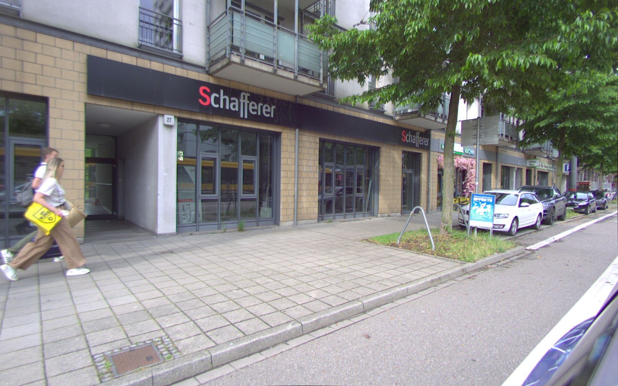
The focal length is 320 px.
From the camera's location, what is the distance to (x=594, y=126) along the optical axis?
15.9 metres

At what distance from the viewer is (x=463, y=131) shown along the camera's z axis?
30.9ft

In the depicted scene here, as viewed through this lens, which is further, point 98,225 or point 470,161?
point 470,161

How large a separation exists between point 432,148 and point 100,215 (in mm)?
15099

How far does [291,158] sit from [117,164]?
6528mm

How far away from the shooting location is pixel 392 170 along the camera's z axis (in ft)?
46.9

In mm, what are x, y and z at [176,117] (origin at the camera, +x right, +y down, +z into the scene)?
(-3311, -1766, 8214)

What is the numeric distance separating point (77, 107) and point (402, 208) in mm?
13277

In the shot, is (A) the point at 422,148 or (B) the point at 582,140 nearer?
(A) the point at 422,148

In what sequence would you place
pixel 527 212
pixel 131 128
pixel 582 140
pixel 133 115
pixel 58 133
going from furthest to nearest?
pixel 582 140
pixel 527 212
pixel 131 128
pixel 133 115
pixel 58 133

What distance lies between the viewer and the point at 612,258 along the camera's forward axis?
7171 millimetres

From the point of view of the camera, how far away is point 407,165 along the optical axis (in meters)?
15.8

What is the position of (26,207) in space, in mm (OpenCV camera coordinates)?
(-3667, 232, 4207)

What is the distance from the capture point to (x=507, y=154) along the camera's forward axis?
2354 centimetres

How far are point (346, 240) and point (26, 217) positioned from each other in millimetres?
6131

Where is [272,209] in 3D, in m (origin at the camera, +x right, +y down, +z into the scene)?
(-1.08, 0.67, 10.71)

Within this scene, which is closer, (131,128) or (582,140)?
(131,128)

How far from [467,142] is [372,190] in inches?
207

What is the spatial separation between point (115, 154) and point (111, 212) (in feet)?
6.86

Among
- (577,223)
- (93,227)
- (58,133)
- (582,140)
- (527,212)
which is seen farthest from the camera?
(582,140)

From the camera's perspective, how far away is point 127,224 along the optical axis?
33.3ft

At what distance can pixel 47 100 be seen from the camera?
262 inches

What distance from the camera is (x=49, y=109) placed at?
652 cm
